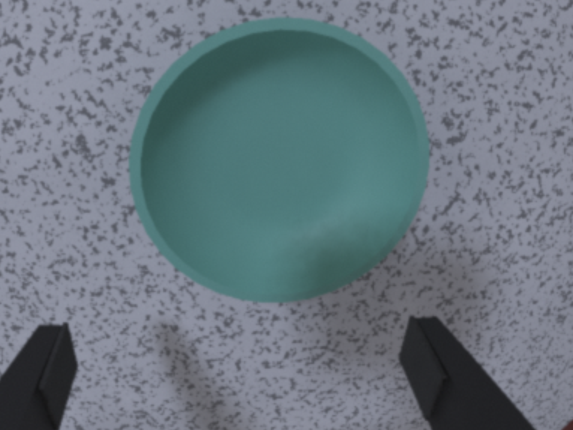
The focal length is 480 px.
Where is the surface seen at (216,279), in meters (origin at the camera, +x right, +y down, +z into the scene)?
(-0.020, 0.018, 0.136)

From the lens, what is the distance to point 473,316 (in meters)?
0.183

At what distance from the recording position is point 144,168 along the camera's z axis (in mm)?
119

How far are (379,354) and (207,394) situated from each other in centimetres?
7.0

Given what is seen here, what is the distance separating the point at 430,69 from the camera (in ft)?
0.451

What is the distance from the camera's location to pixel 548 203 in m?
0.165

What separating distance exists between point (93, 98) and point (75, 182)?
27mm

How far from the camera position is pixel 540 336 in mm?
196

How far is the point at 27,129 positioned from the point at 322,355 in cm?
13.2

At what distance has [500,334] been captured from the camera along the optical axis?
0.191 m

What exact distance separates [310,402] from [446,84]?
13.4 centimetres

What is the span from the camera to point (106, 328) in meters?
0.162

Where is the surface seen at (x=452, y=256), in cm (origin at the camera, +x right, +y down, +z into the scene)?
(6.0, 1.5, 16.9)

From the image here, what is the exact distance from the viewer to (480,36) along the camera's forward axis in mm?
135
